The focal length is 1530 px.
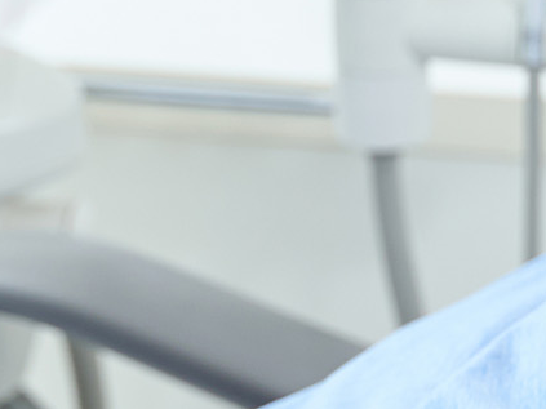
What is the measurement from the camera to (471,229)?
1.71 metres

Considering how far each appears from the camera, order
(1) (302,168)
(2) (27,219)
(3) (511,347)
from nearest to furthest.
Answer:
1. (3) (511,347)
2. (2) (27,219)
3. (1) (302,168)

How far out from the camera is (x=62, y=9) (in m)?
1.93

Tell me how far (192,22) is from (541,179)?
506 mm

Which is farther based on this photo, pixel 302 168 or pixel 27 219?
pixel 302 168

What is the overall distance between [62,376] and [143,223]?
285 mm

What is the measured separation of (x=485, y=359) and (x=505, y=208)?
2.57 ft

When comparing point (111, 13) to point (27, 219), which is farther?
point (111, 13)

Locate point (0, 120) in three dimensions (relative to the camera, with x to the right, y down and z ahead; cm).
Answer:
(-22, -7, 133)

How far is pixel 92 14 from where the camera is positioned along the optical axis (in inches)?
74.9

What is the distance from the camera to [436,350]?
0.96 m

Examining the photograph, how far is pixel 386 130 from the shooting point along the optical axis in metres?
1.35

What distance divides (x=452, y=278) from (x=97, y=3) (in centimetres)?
57

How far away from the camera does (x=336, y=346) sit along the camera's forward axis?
1.10 metres

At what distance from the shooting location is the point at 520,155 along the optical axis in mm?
1606

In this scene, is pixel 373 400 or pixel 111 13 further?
pixel 111 13

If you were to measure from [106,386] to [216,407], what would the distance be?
144mm

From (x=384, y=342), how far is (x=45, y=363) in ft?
3.46

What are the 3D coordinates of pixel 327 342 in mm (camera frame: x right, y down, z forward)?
(40, 99, 1101)

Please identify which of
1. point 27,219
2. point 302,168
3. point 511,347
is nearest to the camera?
point 511,347

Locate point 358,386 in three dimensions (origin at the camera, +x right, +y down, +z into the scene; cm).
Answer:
(5, 11, 96)

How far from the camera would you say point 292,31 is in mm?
1798

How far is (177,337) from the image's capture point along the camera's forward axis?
109 centimetres
